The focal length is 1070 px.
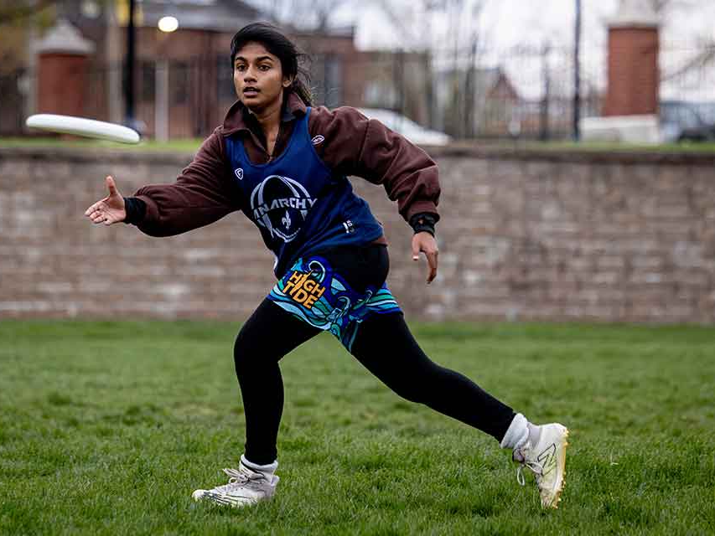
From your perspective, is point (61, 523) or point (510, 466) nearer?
point (61, 523)

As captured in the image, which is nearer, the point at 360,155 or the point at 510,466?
the point at 360,155

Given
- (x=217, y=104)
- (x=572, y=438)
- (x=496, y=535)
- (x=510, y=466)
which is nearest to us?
(x=496, y=535)

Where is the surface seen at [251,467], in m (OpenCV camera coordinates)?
(-0.43, 0.82, 4.35)

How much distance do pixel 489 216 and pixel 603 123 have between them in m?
5.22

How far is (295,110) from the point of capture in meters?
4.25

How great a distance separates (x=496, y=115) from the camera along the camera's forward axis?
17267mm

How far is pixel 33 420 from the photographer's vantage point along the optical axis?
256 inches

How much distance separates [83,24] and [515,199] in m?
38.8

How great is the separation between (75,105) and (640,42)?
9.89 metres

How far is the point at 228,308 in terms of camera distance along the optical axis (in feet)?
46.2

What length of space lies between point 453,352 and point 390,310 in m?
6.82

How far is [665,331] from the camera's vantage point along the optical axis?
13.9 meters

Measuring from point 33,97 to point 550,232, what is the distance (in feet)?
37.7

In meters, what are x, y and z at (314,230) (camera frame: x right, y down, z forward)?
(-0.17, -0.15, 4.26)

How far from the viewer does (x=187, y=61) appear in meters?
17.2

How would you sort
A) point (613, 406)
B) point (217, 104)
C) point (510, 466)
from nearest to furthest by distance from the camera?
point (510, 466) → point (613, 406) → point (217, 104)

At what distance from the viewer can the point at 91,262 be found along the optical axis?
549 inches

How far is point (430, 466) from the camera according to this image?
508 centimetres

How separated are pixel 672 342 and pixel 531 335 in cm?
167

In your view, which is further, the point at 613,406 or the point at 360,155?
the point at 613,406

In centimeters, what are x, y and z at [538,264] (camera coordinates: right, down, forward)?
(244, -5, 1435)

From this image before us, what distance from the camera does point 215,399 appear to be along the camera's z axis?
7773 mm
